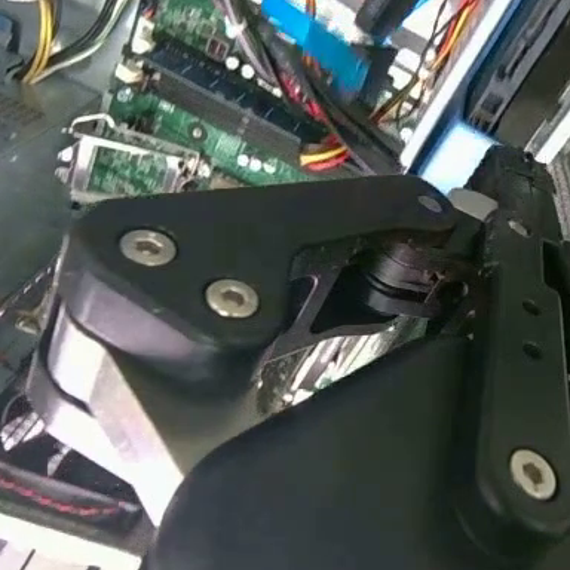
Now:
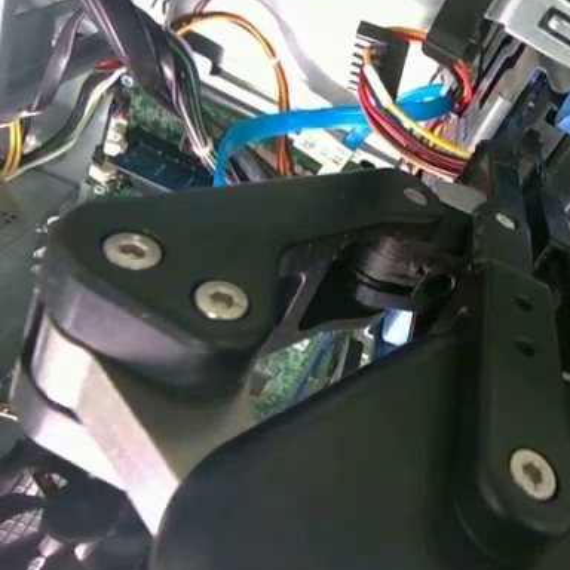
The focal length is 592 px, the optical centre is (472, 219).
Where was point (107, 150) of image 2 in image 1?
[135, 48]
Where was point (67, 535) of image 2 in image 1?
hidden
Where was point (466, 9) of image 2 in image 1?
out of view
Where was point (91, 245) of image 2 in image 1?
on the gripper
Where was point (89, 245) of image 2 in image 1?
on the gripper
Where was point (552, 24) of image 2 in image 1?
out of view
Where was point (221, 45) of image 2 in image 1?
out of view
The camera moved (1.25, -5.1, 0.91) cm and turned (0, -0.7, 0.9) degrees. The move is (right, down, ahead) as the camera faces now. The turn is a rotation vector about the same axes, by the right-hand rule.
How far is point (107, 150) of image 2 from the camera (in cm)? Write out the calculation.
In image 1: (135, 48)
Lens distortion: small
Without the rotation = (135, 48) rotated by (0, 0.7, -0.9) degrees = (142, 54)
Shift in y = 54 - 150 = -96 px
Pixels from centre = 54 - 219 = -165 px
Depth = (focal length * move down - pixels from centre * move ahead) / shift = (592 * (-5.1) - (-165) * 0.91) / (-96) = (-3019.2 - (-150.15)) / (-96) = -2869.05 / (-96) = 29.9 cm
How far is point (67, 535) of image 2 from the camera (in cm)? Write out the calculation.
In image 1: hidden, so can't triangulate
Estimated depth ~ 31.8 cm
